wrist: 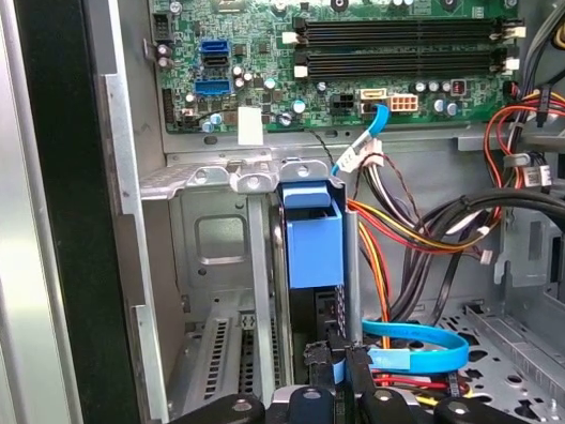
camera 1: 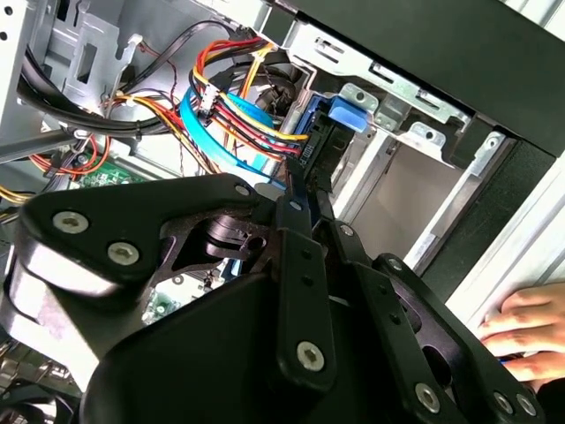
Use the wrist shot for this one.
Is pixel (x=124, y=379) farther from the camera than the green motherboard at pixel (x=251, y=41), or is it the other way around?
green motherboard at pixel (x=251, y=41)
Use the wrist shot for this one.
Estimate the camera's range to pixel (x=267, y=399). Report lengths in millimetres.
171
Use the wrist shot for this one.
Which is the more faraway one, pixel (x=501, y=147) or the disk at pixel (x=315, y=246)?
pixel (x=501, y=147)
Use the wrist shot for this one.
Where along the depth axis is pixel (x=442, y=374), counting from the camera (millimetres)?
169
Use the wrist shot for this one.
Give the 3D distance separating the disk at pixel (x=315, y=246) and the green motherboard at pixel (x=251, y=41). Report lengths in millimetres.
171
